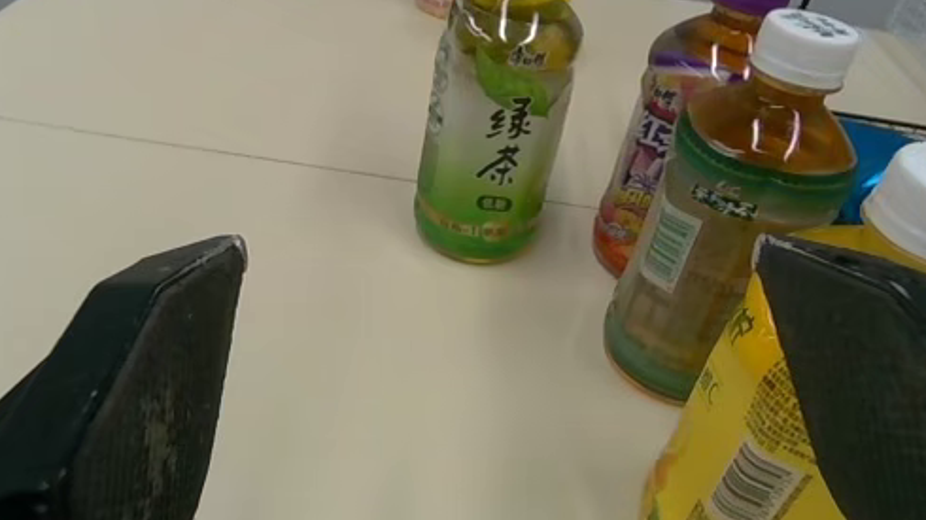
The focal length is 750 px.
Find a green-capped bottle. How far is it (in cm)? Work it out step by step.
Position in the image: (509, 44)
Opposite edges: (432, 75), (568, 102)
Size in the image = √((568 − 432)² + (102 − 75)²) = 139 px
Real size ≈ 6.0 cm
Depth = focal length × real size ÷ size in the image = 750 × 6.0 ÷ 139 = 32.4 cm
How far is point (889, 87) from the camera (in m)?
0.612
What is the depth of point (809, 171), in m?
0.239
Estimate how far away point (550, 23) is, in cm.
30.2
